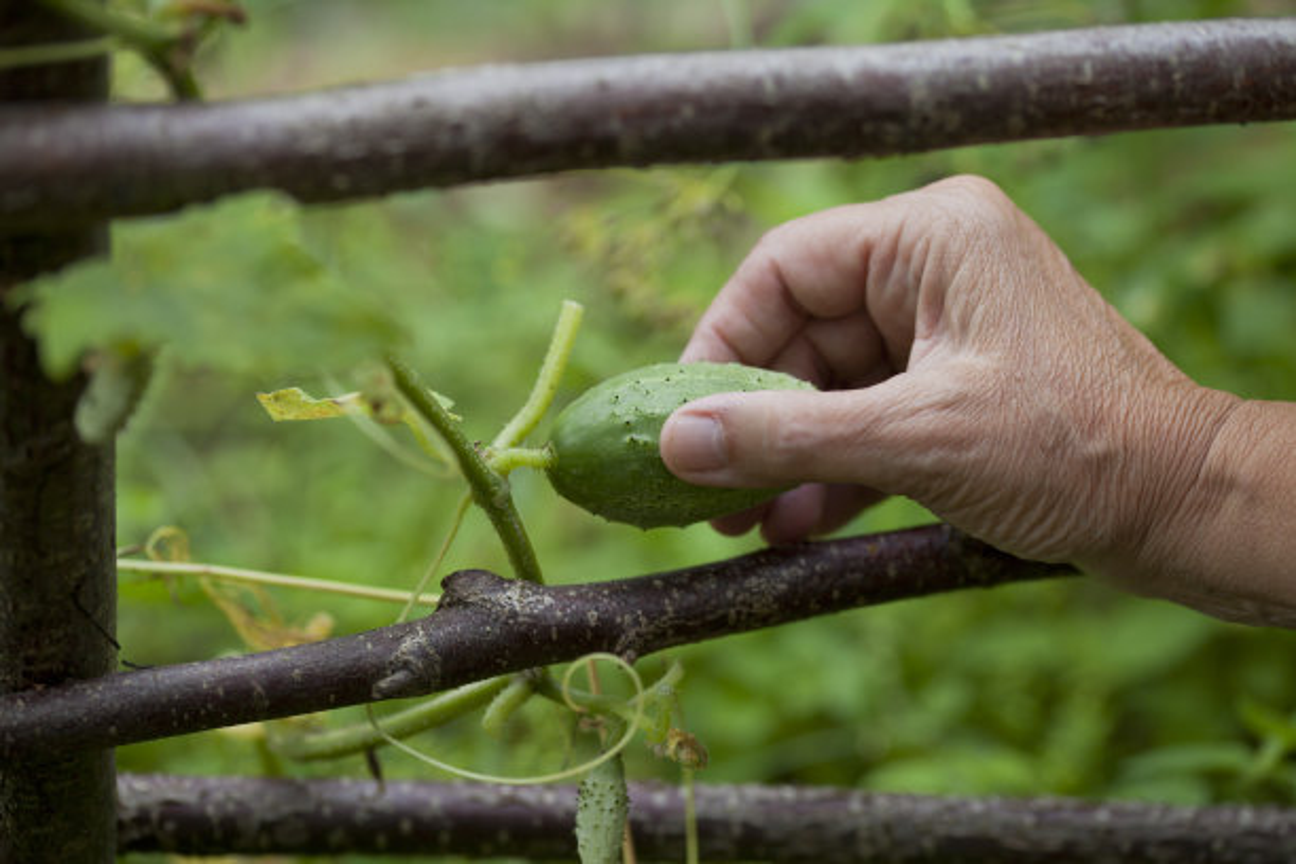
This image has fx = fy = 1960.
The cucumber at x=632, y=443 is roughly 4 cm across.
